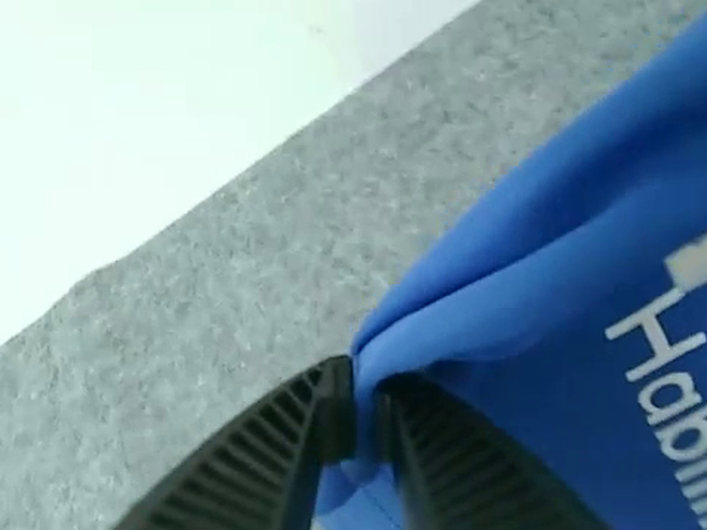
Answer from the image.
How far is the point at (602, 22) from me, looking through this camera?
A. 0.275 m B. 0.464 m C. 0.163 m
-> A.
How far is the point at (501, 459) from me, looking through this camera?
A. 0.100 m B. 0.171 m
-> A.
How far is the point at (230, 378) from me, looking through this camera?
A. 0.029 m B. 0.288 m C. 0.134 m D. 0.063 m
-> B.
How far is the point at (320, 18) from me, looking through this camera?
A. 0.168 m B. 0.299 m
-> B.
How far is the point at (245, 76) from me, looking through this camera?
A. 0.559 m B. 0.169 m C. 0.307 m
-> C.
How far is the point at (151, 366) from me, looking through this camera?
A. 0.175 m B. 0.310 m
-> B.
